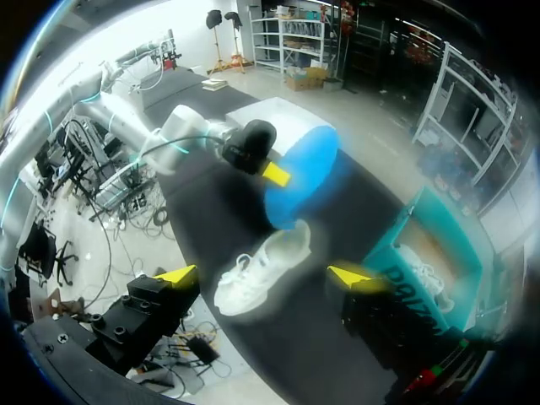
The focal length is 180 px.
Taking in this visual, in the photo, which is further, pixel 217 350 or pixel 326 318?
pixel 217 350

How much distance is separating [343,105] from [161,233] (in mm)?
3082

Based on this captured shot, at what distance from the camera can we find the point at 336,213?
1.703 feet

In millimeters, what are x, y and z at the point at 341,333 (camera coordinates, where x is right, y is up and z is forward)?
(194, -327, 333)

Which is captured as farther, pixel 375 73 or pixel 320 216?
pixel 375 73

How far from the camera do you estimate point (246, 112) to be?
69.1cm

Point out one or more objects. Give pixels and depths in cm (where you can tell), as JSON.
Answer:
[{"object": "sneaker", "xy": [257, 268], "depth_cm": 33.4}, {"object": "teal shoebox", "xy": [430, 254]}, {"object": "insole", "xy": [299, 173], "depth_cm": 26.8}]

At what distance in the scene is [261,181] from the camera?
60.1cm

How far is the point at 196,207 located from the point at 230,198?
0.12m

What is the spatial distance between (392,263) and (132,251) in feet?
5.91

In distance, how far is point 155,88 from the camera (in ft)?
5.17

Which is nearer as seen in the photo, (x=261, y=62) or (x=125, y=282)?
(x=125, y=282)

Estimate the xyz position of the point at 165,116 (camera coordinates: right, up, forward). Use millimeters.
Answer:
(-685, 613, 990)

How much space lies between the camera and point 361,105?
2.44 meters

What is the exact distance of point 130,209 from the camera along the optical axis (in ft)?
4.89

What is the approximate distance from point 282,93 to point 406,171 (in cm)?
231.0

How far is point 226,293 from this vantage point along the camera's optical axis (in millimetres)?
356

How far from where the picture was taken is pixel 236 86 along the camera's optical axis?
297.1 centimetres
